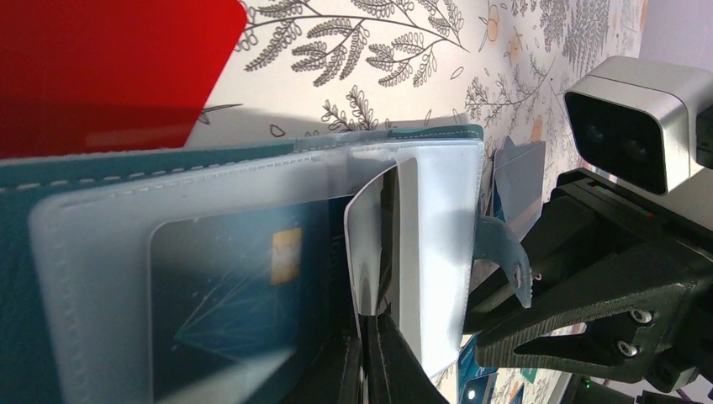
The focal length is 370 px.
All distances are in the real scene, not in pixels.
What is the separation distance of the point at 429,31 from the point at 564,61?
0.178 m

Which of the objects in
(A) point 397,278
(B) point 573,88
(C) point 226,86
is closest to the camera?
(C) point 226,86

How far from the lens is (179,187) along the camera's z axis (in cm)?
6.1

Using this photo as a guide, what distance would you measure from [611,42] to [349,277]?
0.415 metres

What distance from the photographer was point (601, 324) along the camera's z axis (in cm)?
15.8

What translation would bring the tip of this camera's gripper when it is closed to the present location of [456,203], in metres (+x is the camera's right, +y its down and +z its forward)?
(0.034, -0.034, 0.035)

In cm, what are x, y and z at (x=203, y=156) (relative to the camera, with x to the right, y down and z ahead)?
(-2.9, -0.8, 6.7)

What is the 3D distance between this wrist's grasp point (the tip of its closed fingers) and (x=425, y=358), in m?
0.055

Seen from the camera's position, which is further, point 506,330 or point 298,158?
point 506,330

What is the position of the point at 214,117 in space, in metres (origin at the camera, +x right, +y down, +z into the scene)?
(-0.028, -0.017, 0.072)

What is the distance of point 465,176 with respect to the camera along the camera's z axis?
0.131 m

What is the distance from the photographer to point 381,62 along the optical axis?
0.351 ft

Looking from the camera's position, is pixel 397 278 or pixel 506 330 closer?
pixel 397 278

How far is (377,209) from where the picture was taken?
9.9 centimetres

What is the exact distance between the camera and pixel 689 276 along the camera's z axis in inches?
5.08

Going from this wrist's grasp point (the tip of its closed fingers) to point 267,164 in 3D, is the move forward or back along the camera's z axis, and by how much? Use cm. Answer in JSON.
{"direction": "back", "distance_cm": 2.0}

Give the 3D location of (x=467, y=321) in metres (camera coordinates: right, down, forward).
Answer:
(0.049, 0.054, 0.161)

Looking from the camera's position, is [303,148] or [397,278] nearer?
[303,148]

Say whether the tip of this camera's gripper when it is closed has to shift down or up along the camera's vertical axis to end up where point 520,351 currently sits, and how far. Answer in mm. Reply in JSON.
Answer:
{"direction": "down", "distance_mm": 29}

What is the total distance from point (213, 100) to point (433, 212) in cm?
7.7

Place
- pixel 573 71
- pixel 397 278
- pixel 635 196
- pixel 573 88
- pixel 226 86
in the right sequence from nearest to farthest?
pixel 226 86 → pixel 397 278 → pixel 573 88 → pixel 635 196 → pixel 573 71

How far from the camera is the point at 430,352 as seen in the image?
140 mm

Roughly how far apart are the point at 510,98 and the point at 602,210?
0.070 metres

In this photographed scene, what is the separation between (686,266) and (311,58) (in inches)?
5.90

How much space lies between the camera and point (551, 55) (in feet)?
0.745

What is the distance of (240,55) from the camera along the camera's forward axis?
74mm

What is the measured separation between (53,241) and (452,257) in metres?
0.117
